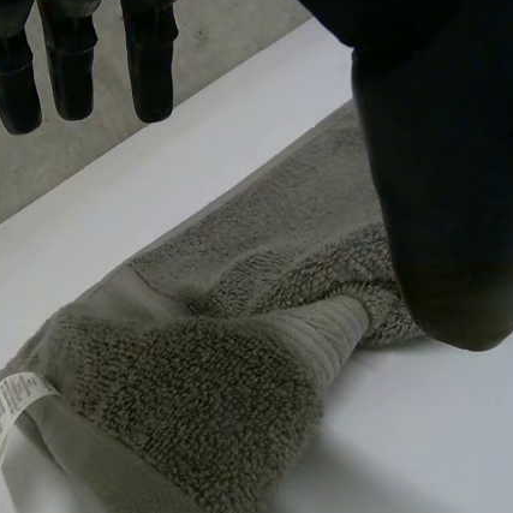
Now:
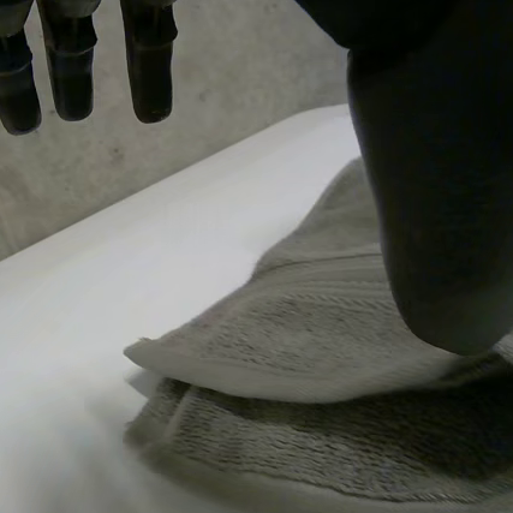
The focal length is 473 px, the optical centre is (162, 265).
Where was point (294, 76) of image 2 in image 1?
out of view
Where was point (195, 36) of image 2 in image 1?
out of view
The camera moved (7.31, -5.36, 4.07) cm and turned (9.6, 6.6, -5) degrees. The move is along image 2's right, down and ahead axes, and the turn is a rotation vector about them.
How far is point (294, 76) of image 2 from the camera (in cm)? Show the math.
Match in image 1: out of view, so can't triangulate
Depth ≈ 95.9 cm
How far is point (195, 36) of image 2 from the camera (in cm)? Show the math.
Match in image 1: out of view, so can't triangulate
Depth ≈ 81.6 cm
